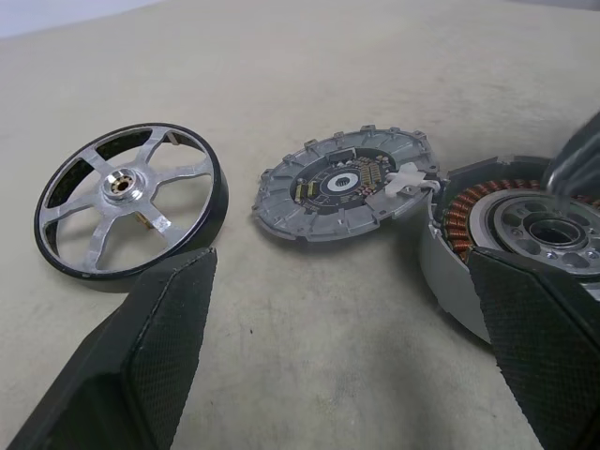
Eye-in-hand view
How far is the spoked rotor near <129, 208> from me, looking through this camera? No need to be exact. approx. 6 inches
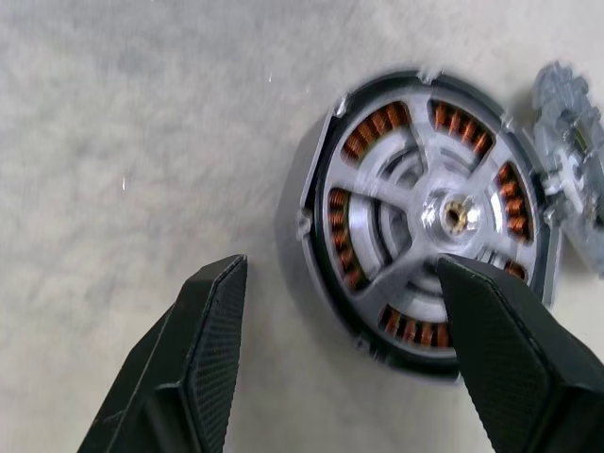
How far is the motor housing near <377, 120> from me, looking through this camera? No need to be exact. approx. 4 inches
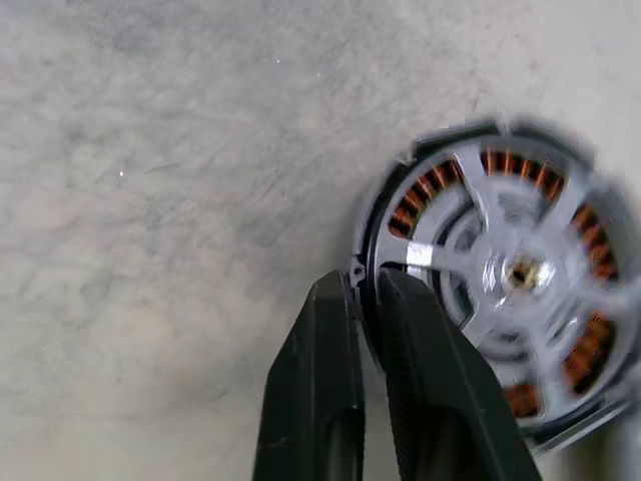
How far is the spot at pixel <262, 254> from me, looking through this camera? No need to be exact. approx. 4 inches
